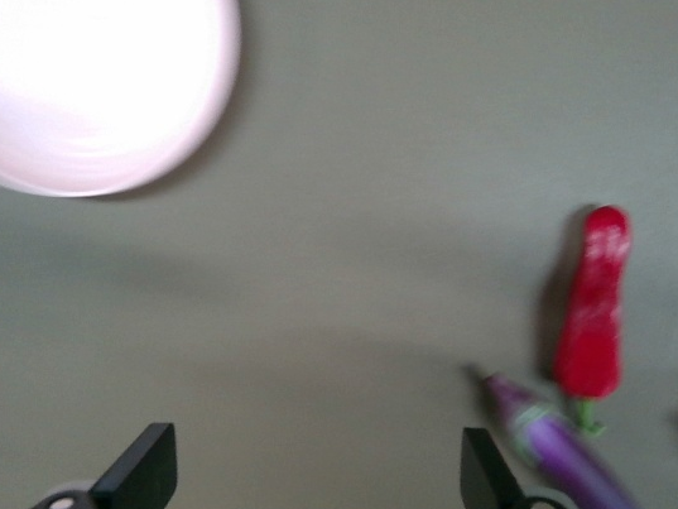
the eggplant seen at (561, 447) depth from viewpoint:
335 mm
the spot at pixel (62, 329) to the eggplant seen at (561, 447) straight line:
356 mm
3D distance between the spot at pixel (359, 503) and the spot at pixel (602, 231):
266 mm
